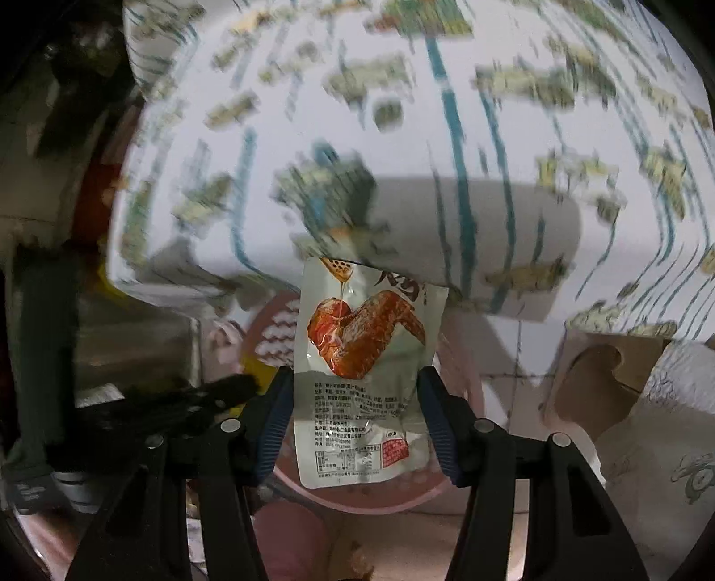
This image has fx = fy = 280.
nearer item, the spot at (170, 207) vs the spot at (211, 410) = the spot at (211, 410)
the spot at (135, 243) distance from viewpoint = 16.0 centimetres
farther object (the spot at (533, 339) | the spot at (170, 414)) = the spot at (533, 339)
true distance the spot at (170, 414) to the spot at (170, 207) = 13.0 centimetres
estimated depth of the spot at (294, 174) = 11.4 centimetres
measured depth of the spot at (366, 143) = 10.4 centimetres
